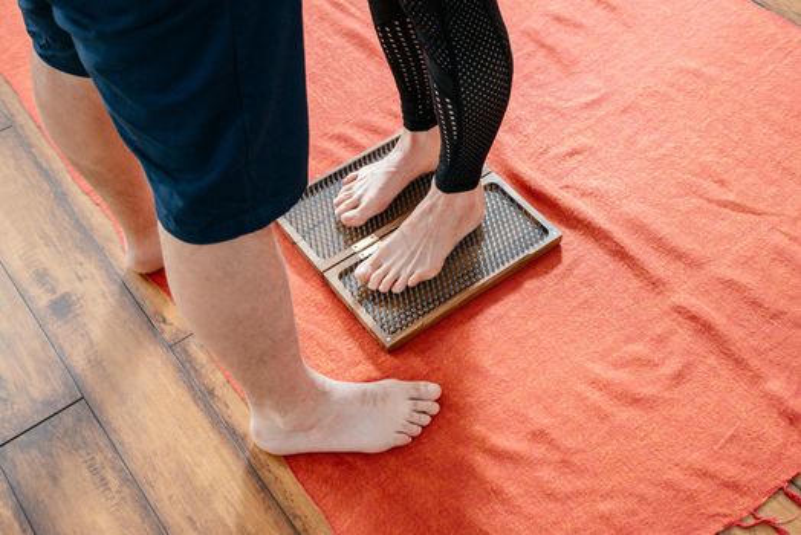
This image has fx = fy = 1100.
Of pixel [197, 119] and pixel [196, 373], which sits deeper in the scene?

pixel [196, 373]

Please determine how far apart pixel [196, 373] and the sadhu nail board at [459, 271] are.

0.39 meters

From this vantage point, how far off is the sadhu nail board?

1.55 meters

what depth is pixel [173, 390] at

1.49 meters

